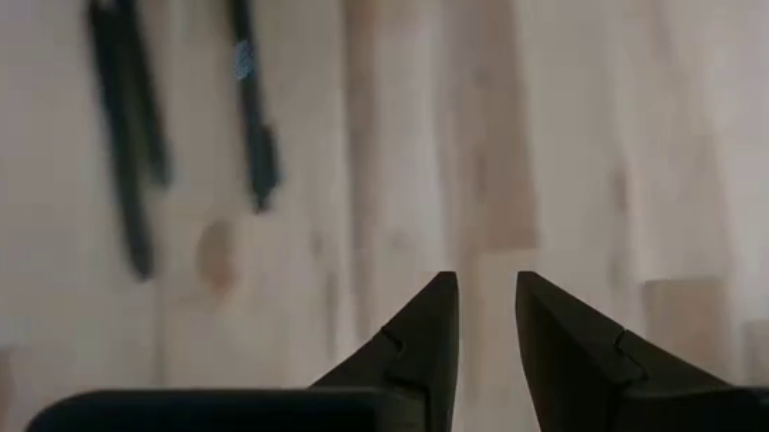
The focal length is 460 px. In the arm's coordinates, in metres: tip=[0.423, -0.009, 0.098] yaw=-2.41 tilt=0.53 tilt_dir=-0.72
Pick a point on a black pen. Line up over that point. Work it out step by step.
Black pen: at (101, 19)
Spot straight below the gripper: (487, 287)
Offset right in the image ≈ -0.199 m
Offset up in the image ≈ 0.136 m
Image right, in the arm's axes = (cos(yaw), sin(yaw)) = (cos(-2.41), sin(-2.41)) = (-0.744, -0.668)
Image up, in the arm's axes = (-sin(yaw), cos(yaw)) = (0.668, -0.744)
Move = offset right · image right + offset up · image up = -0.199 · (-0.744, -0.668) + 0.136 · (0.668, -0.744) = (0.239, 0.032) m
New position = tip + move = (0.423, -0.009) + (0.239, 0.032) = (0.662, 0.023) m
Length of the move = √(0.239² + 0.032²) = 0.241 m
Lined up to begin with (within 0.02 m)? 0.241 ≥ 0.02, so no
